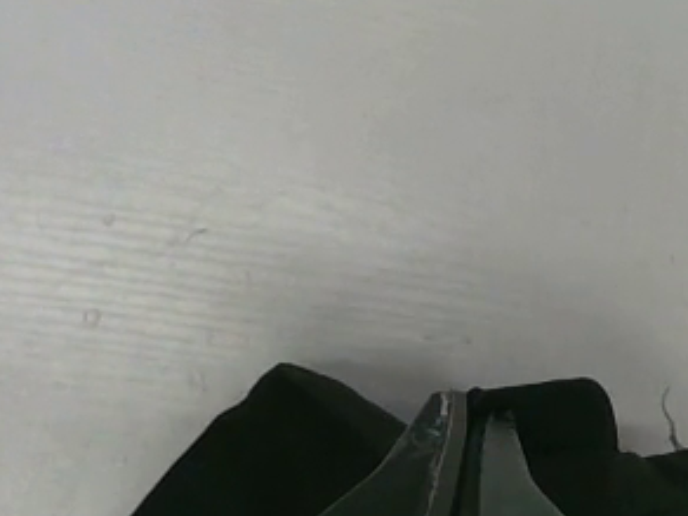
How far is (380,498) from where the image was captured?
0.099 metres

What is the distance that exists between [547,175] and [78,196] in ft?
0.471

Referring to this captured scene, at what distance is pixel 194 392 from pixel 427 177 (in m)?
0.097

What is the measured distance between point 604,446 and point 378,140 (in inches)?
4.80

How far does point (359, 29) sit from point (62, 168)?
9.8 centimetres

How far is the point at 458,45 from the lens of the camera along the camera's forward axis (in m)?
0.300

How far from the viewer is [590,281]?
29.7 cm

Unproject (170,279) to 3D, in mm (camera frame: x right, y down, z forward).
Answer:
(-51, 7, 290)

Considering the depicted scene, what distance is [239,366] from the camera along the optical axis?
29.0cm

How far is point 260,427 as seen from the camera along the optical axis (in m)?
0.284

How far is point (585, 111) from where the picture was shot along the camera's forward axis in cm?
30.0

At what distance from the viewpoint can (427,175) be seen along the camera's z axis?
0.296 m

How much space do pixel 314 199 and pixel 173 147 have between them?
0.044m

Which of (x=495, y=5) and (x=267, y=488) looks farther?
(x=495, y=5)

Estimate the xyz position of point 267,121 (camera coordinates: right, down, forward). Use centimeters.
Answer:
(-2.2, -4.1, 29.5)

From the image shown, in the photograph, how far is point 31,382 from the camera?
0.940ft

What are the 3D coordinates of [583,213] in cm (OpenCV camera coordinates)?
(7.8, -1.5, 29.8)

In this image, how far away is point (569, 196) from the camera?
0.298m

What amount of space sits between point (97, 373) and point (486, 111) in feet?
0.471
